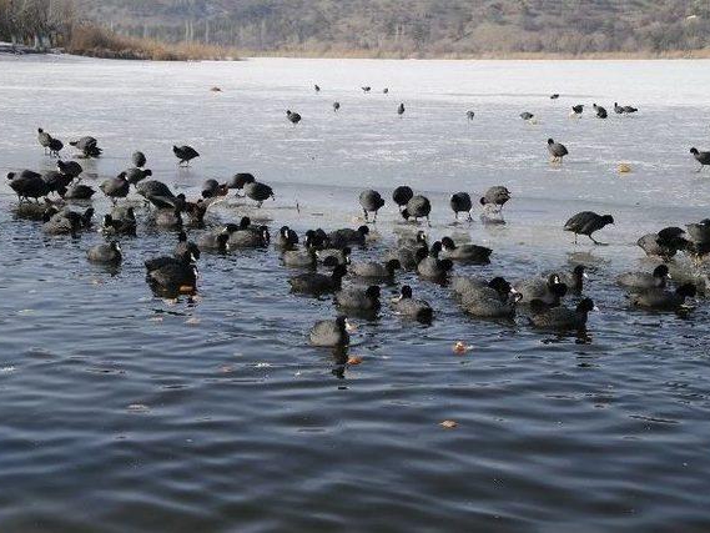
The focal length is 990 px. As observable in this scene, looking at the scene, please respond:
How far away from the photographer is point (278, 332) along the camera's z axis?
1032 centimetres

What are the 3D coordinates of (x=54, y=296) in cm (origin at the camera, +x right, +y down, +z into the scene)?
(-350, 35, 1151)

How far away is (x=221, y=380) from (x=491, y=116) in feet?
94.4

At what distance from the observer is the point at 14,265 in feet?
43.6

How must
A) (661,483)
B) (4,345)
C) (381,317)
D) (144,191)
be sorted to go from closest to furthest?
(661,483) < (4,345) < (381,317) < (144,191)

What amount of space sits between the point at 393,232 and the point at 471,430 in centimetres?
957

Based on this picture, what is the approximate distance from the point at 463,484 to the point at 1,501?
2916 mm

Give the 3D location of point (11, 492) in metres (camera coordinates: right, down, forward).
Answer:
(-2.15, 1.41, 6.18)

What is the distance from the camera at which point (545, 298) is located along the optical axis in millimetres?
11700

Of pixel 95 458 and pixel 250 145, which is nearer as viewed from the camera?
pixel 95 458

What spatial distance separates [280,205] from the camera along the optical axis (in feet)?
62.6

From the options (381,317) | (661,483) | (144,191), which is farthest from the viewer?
(144,191)

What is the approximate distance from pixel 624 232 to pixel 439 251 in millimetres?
3766

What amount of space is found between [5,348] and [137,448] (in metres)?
3.00

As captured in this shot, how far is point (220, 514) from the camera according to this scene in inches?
236

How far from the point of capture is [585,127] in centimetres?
3369

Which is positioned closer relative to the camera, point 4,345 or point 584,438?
point 584,438

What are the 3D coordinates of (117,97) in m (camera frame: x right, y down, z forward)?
(-10.13, -7.19, 42.19)

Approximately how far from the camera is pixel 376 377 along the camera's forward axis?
8.82 metres

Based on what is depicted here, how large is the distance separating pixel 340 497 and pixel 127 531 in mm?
1330

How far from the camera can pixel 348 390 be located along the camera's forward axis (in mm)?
8430

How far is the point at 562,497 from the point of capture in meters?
6.34

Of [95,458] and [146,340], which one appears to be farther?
[146,340]
